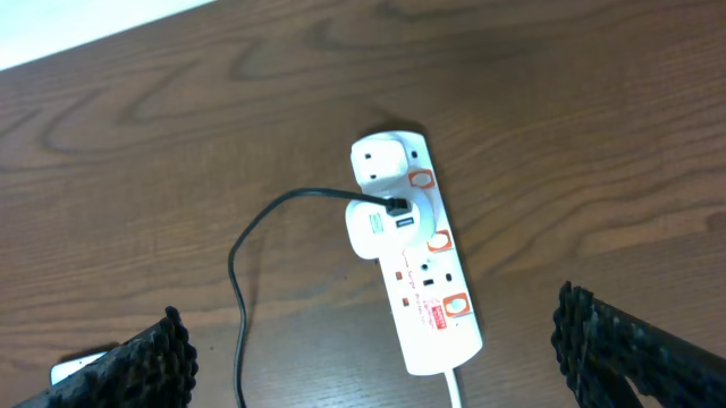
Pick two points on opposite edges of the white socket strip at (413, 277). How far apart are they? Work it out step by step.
Real span ≈ 20.7 cm
Edge pixels: (372, 135), (441, 371)
Span in pixels = √((441 - 372)² + (371 - 135)²) = 246 px
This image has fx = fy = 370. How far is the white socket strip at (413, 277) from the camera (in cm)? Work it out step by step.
Distance = focal length × real span / span in pixels = 370 × 20.7 / 246 = 31.1 cm
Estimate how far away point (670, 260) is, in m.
0.30
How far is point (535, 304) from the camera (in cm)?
31.6
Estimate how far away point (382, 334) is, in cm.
33.2
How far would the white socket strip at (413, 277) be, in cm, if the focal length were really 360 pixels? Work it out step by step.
Distance = focal length × real span / span in pixels = 360 × 20.7 / 246 = 30.3 cm
